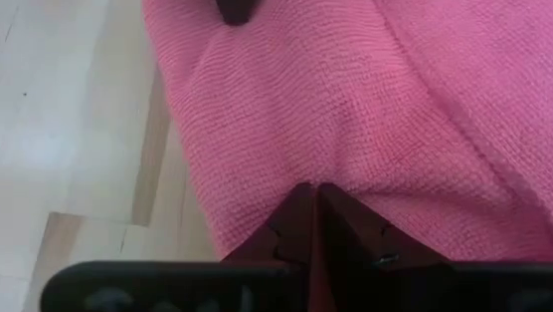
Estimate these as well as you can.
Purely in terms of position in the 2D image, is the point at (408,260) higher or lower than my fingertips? lower
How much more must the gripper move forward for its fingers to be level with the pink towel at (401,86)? about 1.5 cm
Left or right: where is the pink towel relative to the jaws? right
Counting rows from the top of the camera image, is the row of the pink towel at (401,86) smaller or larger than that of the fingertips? smaller
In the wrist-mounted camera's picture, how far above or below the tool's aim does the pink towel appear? 3.4 cm up
